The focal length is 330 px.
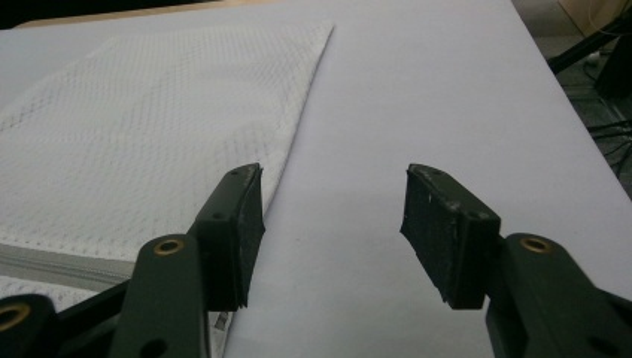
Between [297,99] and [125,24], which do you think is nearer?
[297,99]

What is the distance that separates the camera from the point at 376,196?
6.66 inches

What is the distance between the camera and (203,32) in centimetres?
36.8

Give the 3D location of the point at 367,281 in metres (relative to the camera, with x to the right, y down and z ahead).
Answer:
(0.022, 0.044, 0.138)

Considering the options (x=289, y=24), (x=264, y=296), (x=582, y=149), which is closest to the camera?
(x=264, y=296)

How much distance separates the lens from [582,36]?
120.3 cm

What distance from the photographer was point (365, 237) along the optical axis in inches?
6.02

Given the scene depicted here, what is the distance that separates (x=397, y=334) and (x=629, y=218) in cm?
11.4

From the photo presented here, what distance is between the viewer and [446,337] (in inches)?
4.65

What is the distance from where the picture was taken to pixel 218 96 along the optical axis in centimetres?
26.5

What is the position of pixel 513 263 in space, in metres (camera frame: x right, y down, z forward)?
(0.039, 0.017, 0.063)

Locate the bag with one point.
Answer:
(151,126)

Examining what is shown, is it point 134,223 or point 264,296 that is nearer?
point 264,296

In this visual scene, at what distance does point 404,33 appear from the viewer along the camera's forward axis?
28.5 centimetres

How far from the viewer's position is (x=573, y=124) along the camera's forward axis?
0.181 meters

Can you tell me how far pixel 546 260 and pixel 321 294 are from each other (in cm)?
9.3

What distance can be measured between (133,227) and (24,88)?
298mm

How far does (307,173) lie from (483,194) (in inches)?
3.67
